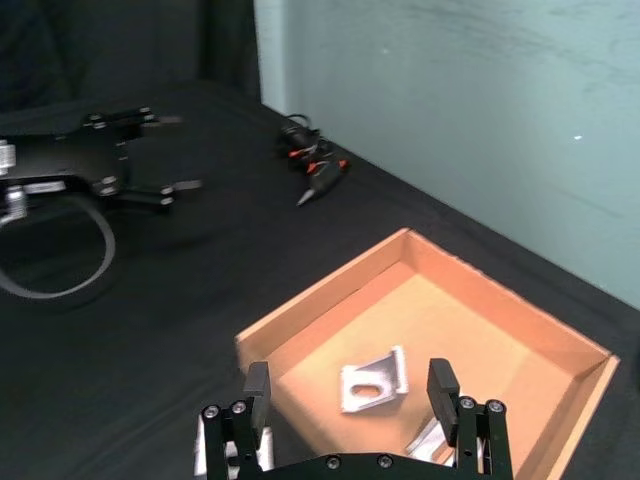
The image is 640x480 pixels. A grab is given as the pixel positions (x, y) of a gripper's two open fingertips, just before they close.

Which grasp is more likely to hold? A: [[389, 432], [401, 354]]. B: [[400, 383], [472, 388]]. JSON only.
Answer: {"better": "A", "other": "finger_hits_object"}

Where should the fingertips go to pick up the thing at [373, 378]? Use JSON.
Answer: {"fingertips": [[371, 353], [373, 420]]}

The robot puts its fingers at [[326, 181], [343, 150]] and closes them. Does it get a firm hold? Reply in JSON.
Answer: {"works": false, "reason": "slips"}

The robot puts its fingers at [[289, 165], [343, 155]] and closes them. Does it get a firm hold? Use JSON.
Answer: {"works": true}

